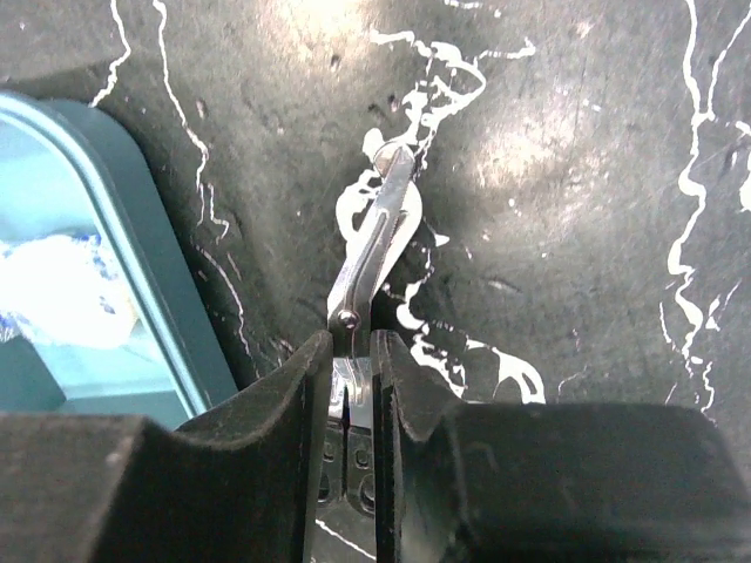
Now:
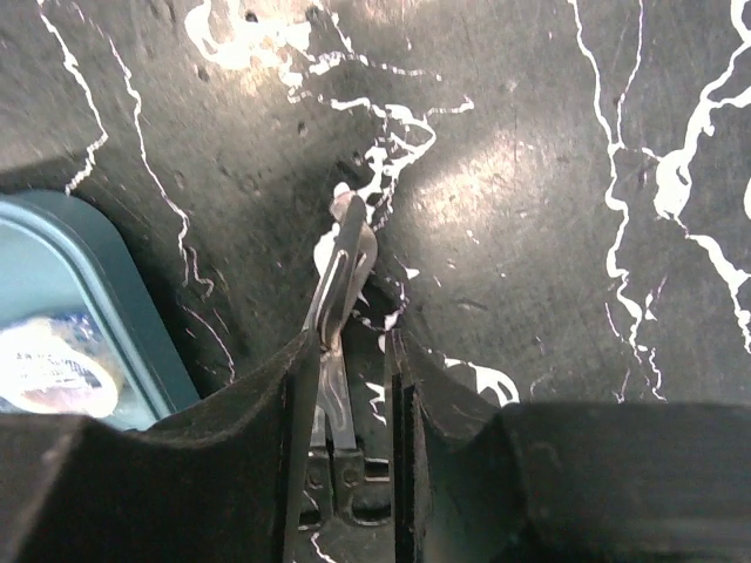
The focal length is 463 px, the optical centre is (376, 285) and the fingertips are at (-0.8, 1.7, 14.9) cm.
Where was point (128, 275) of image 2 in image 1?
[148, 203]
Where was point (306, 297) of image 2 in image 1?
[325, 253]
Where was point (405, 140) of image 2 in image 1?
[450, 86]
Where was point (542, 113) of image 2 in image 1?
[617, 67]
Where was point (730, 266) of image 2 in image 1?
out of view
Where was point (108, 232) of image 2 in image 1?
[131, 155]
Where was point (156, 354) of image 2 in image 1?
[171, 293]
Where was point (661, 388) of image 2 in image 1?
[711, 408]
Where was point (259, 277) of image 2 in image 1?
[277, 224]
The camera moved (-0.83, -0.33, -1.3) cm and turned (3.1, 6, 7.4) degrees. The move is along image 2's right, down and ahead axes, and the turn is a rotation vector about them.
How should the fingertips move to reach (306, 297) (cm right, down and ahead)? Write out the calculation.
Same point in image 1: (325, 253)
Lens distortion: small
With the camera's turn undone = (325, 253) rotated by (-3.1, -6, -7.4) degrees = (273, 288)
Parallax in x = 273 - 306 = -33 px
Pixels from centre = 273 - 376 = -103 px
Depth = (focal length * move right - pixels from centre * move ahead) / parallax = (463 * (-0.83) - (-103) * (-1.3)) / (-33) = (-384.29 - 133.9) / (-33) = -518.19 / (-33) = 15.7 cm
Right of the camera = (x - centre x) * depth / focal length = (306 - 376) * 15.7 / 463 = -2.4 cm
Down from the camera = (y - centre y) * depth / focal length = (297 - 285) * 15.7 / 463 = 0.4 cm
Offset = (right, down, depth) - fingertips = (-2.4, 0.4, 15.7) - (-0.8, 1.7, 14.9) = (-1.6, -1.3, 0.8) cm
Between the fingers? no
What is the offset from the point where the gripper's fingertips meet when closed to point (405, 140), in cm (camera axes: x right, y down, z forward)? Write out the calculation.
Same point in image 1: (450, 86)
Lens distortion: small
With the camera's turn undone = (450, 86) rotated by (-3.1, -6, -7.4) degrees = (376, 112)
Parallax in x = 376 - 405 = -29 px
Pixels from centre = 376 - 376 = 0 px
Depth = (focal length * move right - pixels from centre * move ahead) / parallax = (463 * (-0.83) - 0 * (-1.3)) / (-29) = (-384.29 - 0) / (-29) = -384.29 / (-29) = 13.3 cm
Right of the camera = (x - centre x) * depth / focal length = (405 - 376) * 13.3 / 463 = 0.8 cm
Down from the camera = (y - centre y) * depth / focal length = (140 - 285) * 13.3 / 463 = -4.2 cm
Offset = (right, down, depth) - fingertips = (0.8, -4.2, 13.3) - (-0.8, 1.7, 14.9) = (1.6, -5.9, -1.6) cm
Between the fingers? no
